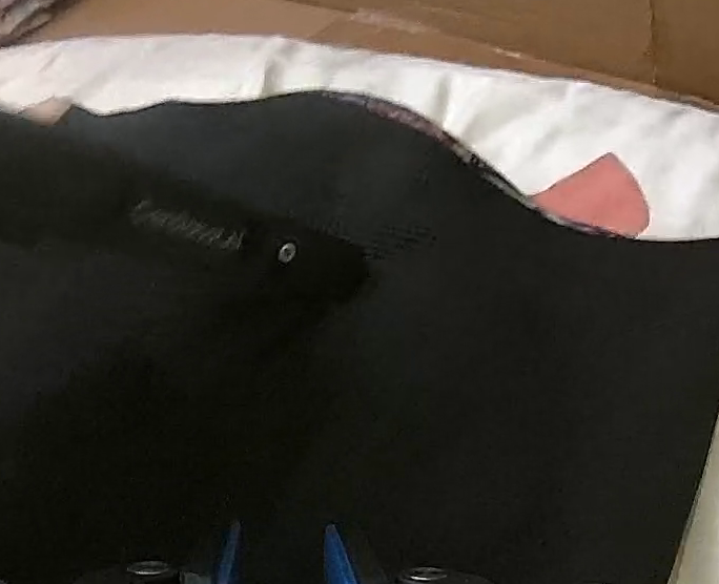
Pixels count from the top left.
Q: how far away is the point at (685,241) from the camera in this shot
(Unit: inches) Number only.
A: 9.9
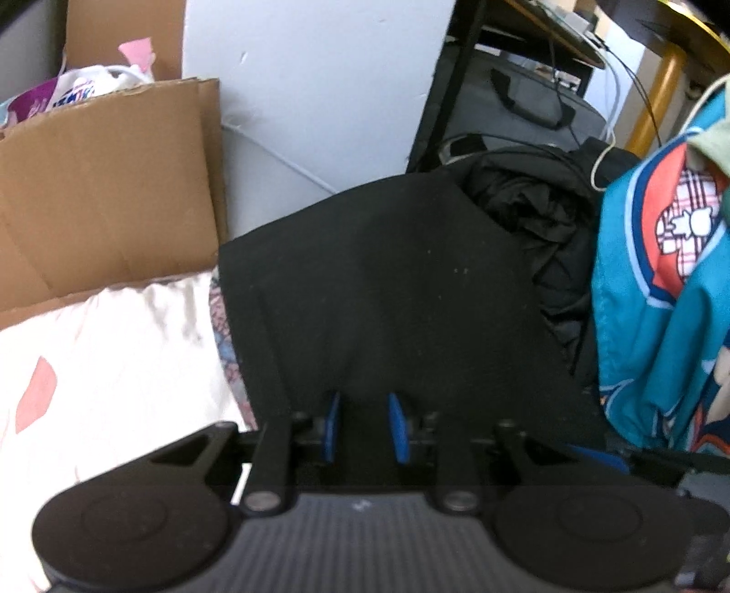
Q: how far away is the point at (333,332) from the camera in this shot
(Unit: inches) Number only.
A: 7.0
